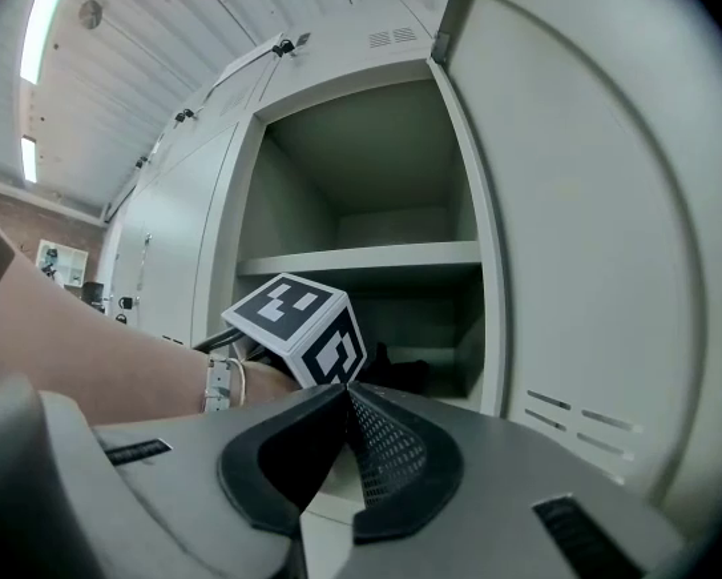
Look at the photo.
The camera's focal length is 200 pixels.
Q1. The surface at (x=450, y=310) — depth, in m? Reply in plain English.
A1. The depth of the surface at (x=450, y=310) is 0.480 m.

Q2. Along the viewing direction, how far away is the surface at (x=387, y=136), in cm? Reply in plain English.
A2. The surface at (x=387, y=136) has a depth from the camera of 27.9 cm.

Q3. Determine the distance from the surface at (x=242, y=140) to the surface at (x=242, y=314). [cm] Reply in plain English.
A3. Measured in 3D, the distance from the surface at (x=242, y=140) to the surface at (x=242, y=314) is 23.4 cm.

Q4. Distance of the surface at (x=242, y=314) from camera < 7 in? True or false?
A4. True

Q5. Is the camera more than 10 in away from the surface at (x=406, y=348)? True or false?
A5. True

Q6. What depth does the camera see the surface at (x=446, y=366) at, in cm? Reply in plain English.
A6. The distance from the camera to the surface at (x=446, y=366) is 46.5 cm.

